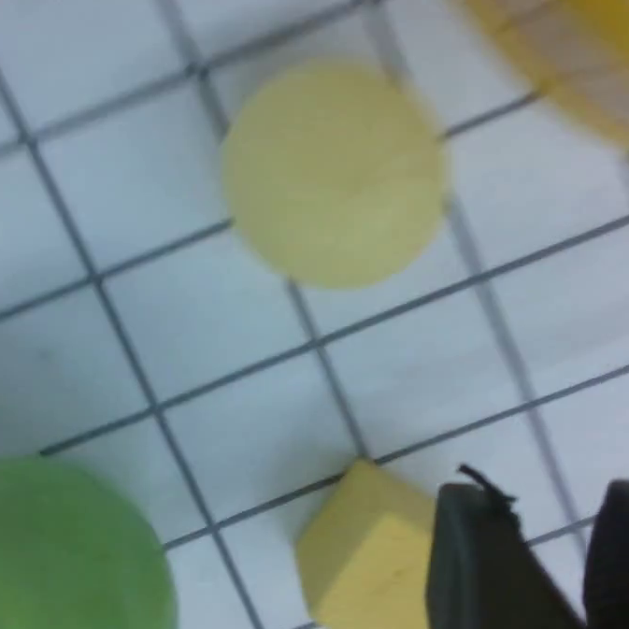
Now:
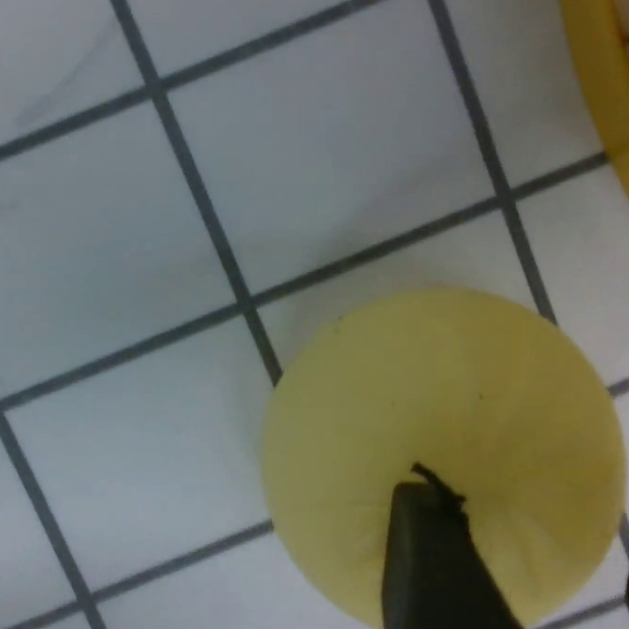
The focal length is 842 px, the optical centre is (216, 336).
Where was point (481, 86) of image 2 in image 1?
out of view
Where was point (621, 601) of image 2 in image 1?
on the gripper
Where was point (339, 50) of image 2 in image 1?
out of view
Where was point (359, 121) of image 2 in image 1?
out of view
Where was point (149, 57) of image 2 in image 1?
out of view
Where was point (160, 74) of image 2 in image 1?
out of view
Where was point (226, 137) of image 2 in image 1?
out of view
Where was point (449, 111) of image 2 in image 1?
out of view
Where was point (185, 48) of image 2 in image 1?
out of view
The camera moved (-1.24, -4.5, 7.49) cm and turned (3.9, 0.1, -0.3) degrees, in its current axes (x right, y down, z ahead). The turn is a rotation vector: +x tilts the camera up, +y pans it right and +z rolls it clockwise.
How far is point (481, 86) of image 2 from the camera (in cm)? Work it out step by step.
In image 1: out of view, so can't triangulate
Estimated depth ≈ 14.5 cm
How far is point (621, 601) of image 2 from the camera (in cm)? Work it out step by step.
In image 1: it moves with the camera, so can't triangulate
Estimated depth ≈ 11.5 cm
